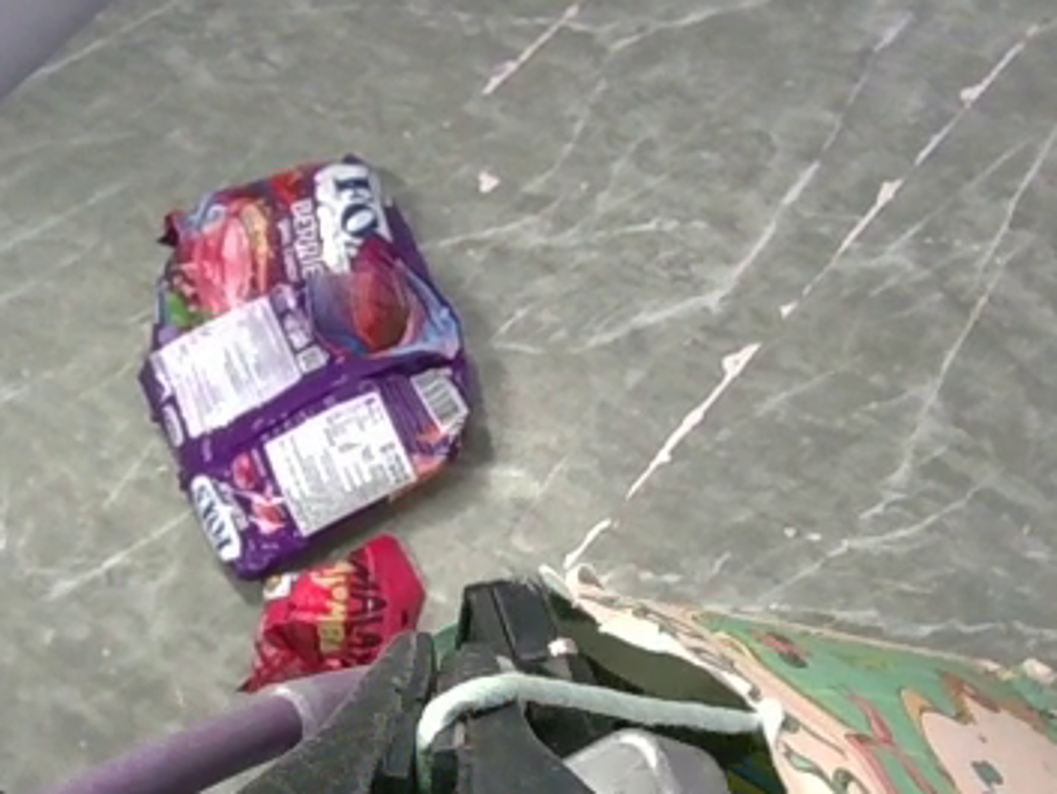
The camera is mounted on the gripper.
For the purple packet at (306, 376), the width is 15.0 cm.
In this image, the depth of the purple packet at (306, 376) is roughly 56.1 cm.
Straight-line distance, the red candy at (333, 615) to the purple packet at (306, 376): 12.3 cm.
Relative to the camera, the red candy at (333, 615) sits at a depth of 50.8 cm.
